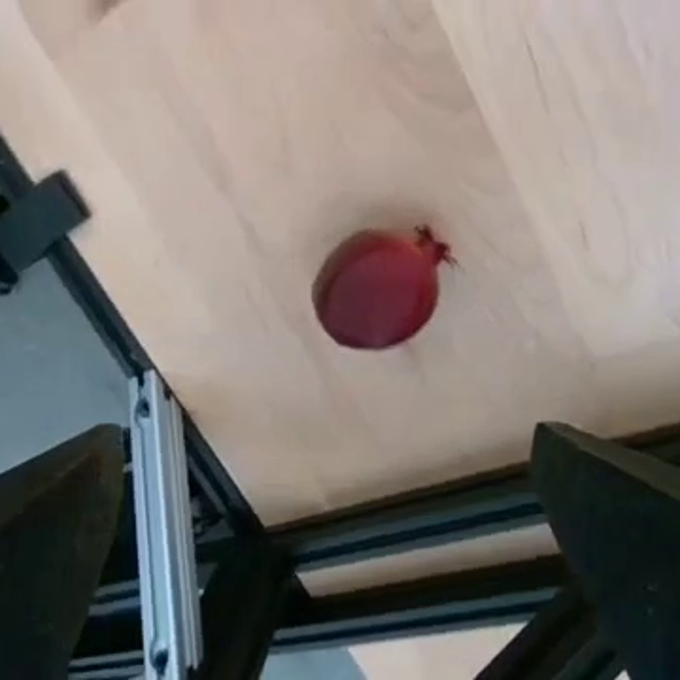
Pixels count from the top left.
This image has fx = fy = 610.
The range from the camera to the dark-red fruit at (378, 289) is 0.215 m.
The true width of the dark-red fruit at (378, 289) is 0.044 m.
